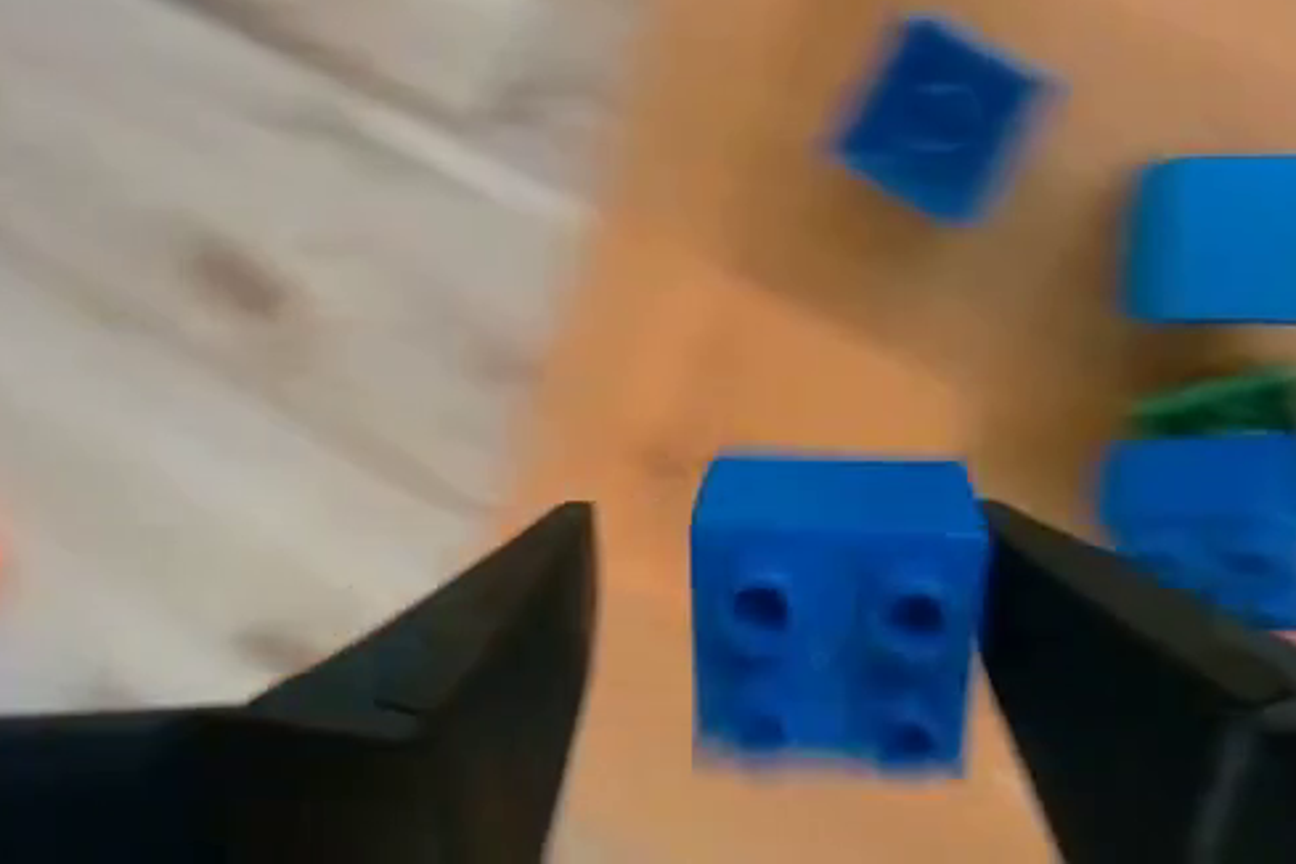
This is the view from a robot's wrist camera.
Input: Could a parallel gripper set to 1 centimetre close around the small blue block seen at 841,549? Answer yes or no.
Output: No
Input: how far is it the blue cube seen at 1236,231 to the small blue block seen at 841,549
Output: Approximately 4.4 inches
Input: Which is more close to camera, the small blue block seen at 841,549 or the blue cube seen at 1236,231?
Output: The small blue block
